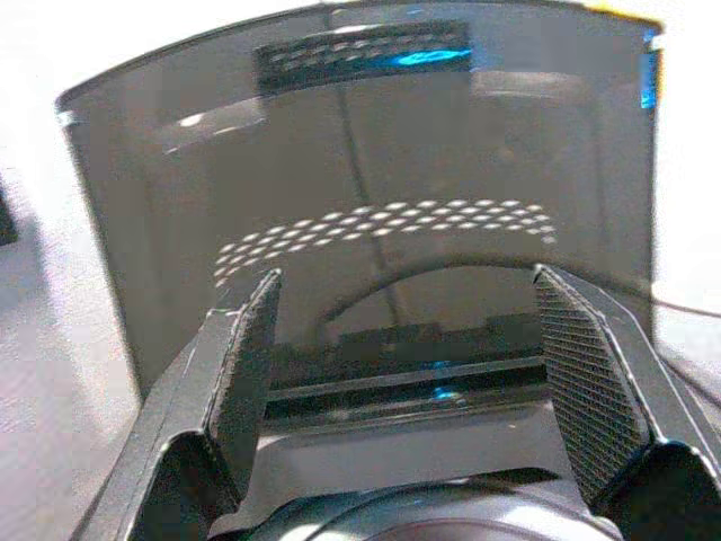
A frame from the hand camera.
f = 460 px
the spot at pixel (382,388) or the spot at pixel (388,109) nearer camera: the spot at pixel (388,109)
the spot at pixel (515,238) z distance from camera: 14 inches
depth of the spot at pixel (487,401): 15 inches
